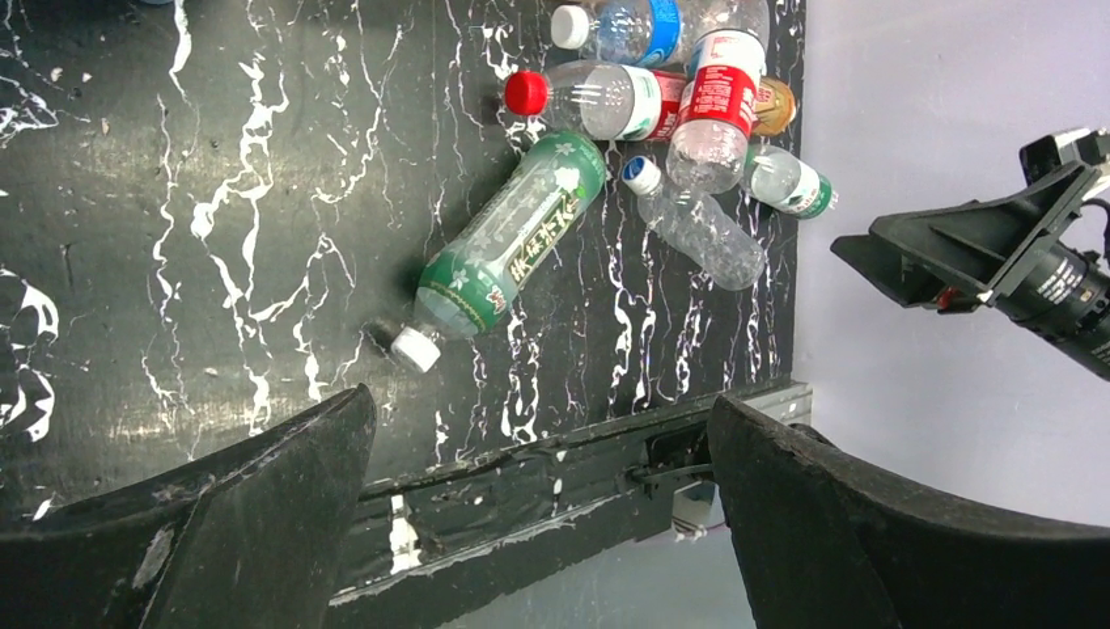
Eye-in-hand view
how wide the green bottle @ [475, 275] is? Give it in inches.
2.2

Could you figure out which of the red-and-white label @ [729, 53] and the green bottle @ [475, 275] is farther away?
red-and-white label

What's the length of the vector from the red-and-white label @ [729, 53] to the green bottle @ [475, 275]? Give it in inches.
11.5

